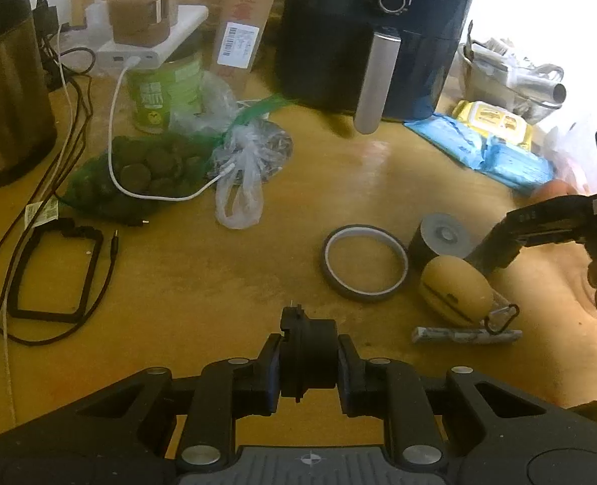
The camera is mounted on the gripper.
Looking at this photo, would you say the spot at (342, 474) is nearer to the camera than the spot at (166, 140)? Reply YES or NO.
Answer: YES
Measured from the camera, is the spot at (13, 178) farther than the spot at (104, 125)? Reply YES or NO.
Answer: NO
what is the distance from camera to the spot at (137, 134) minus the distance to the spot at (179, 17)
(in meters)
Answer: 0.069
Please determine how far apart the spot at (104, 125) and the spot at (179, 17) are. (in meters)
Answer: 0.178
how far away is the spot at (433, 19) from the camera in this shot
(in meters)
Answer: 0.386
